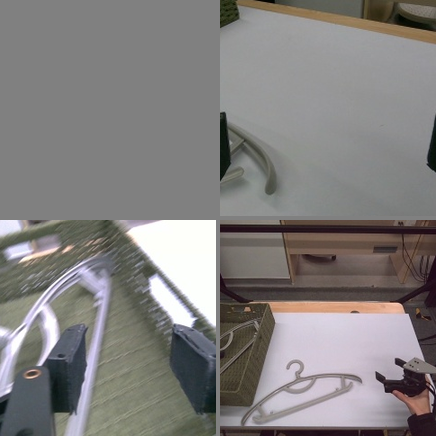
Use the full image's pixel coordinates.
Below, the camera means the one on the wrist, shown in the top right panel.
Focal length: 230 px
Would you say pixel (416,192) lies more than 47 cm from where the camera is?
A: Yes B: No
B
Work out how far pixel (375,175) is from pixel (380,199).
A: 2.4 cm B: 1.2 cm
A
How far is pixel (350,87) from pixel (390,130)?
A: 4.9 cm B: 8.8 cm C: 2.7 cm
B
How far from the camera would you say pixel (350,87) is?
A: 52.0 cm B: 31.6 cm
B
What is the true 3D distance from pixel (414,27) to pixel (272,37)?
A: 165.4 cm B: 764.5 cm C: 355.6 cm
A
